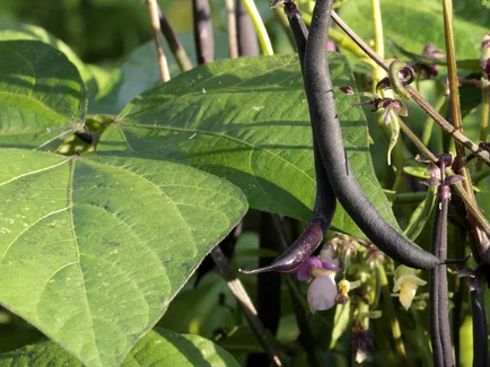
### Of the spot at pixel column 465, row 45 and the green stem at column 448, row 36, which is a longer way from the camera?
[A] the green stem at column 448, row 36
[B] the spot at pixel column 465, row 45
B

### Of the spot at pixel column 463, row 35 and the green leaf at column 247, row 131, which is a longer way from the camera?
[A] the spot at pixel column 463, row 35
[B] the green leaf at column 247, row 131
A

### Of the spot at pixel column 158, row 97 and the young bean pod at column 335, row 142, which is a longer way from the camera?
[A] the young bean pod at column 335, row 142
[B] the spot at pixel column 158, row 97
B

### What's the depth to the spot at pixel column 63, row 180?
[A] 0.966 m
[B] 0.267 m
[C] 0.508 m
C

### Give me the direct distance from the green leaf at column 247, row 131 to the young bean pod at column 335, row 142.
[A] 0.036 m
[B] 0.074 m
B

